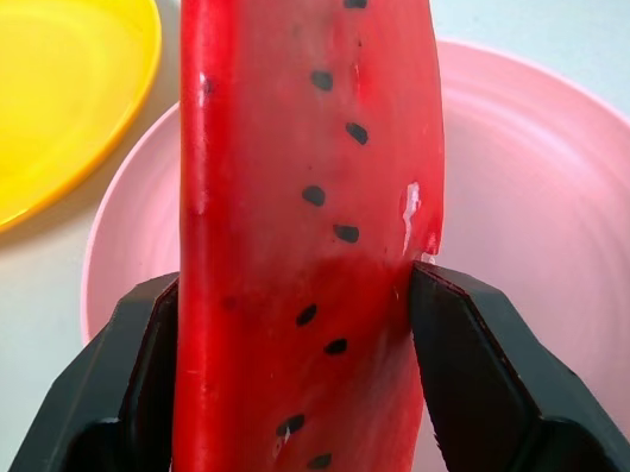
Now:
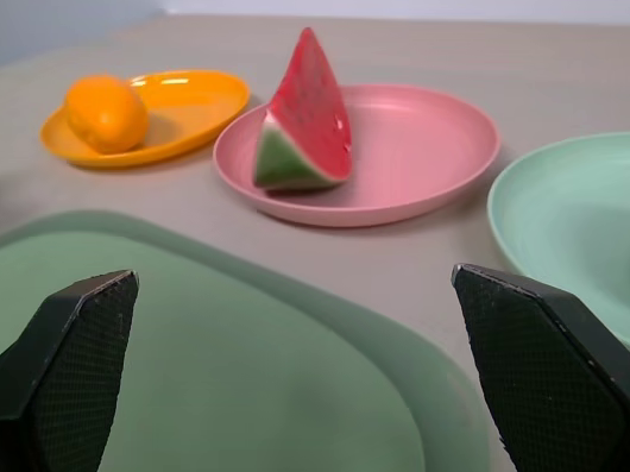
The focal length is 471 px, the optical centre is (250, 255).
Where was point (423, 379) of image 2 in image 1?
out of view
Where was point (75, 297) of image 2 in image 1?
on the gripper
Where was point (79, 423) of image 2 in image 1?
on the gripper
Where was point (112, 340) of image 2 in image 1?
on the gripper
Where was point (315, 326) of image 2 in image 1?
out of view
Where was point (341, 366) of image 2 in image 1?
out of view
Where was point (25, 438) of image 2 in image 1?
on the gripper
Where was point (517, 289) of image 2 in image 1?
on the gripper
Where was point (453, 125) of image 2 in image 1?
[622, 177]
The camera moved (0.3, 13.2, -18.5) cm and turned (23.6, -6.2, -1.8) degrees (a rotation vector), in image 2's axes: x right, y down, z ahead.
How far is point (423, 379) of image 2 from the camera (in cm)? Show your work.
Match in image 1: out of view, so can't triangulate
Estimated depth ~ 18.6 cm
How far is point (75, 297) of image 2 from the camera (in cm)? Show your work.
Match in image 1: it moves with the camera, so can't triangulate
Estimated depth ~ 7.6 cm
